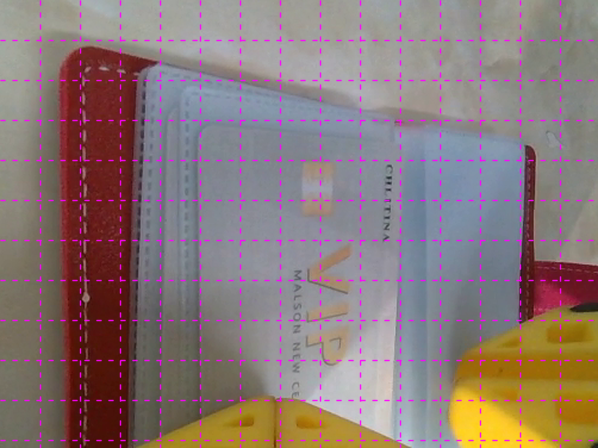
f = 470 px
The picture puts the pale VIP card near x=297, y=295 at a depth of 9.5 cm.
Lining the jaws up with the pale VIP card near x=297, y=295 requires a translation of 0.4 cm to the right and 2.2 cm up.
